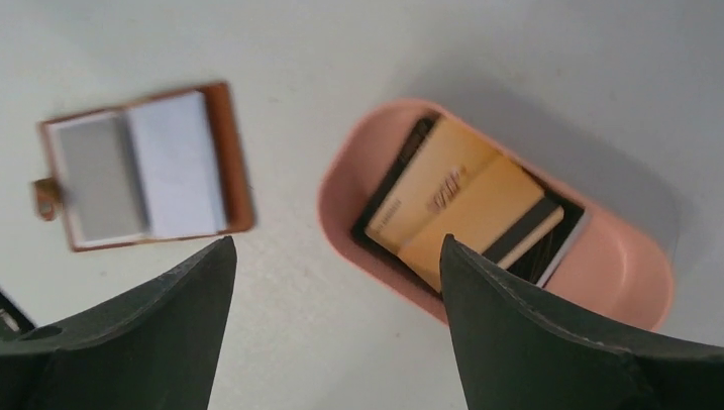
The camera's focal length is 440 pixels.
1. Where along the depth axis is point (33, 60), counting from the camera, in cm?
31.1
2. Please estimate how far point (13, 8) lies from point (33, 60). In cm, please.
4.0
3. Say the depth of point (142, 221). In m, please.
0.306
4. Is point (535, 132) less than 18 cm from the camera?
no
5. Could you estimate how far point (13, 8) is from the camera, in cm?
30.6
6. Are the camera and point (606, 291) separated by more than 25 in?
no
